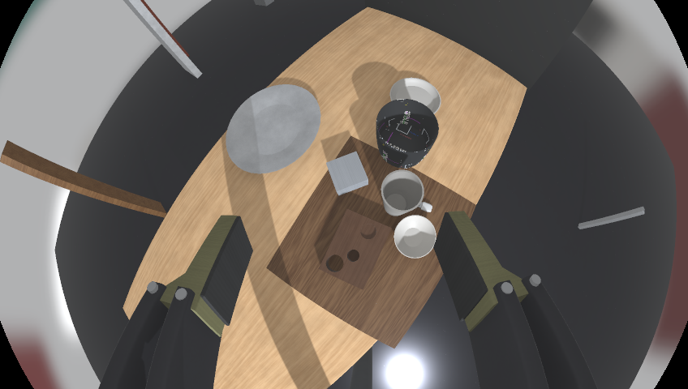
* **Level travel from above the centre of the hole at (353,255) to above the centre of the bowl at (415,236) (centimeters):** 12.8
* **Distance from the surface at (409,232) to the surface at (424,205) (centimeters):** 6.5
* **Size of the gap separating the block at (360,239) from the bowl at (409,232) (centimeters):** 0.8
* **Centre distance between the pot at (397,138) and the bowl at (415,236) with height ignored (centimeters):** 20.8
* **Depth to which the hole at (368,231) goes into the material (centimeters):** 0.5
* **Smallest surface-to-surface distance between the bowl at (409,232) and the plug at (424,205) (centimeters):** 2.6
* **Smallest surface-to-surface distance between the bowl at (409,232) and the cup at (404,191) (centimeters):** 0.8
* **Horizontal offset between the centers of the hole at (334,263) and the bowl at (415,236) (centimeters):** 16.7
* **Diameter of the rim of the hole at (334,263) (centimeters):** 3.5
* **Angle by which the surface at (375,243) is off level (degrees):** 1
